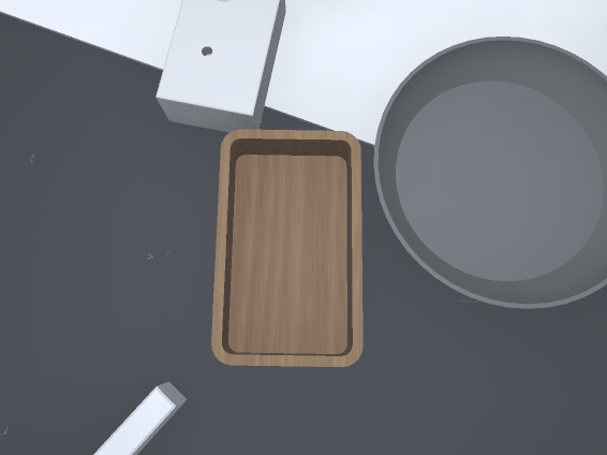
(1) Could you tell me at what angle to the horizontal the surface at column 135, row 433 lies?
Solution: approximately 0 degrees
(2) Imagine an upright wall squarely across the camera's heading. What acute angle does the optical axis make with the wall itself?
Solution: approximately 10 degrees
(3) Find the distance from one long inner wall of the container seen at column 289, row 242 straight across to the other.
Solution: approximately 5 centimetres
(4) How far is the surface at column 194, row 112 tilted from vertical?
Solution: approximately 0 degrees
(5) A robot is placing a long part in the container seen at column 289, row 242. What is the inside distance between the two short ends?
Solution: approximately 8 centimetres
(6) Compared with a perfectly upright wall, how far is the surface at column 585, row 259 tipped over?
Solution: approximately 37 degrees
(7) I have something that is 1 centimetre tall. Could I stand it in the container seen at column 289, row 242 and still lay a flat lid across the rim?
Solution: yes
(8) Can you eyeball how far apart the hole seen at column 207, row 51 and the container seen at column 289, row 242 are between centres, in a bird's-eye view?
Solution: approximately 8 centimetres
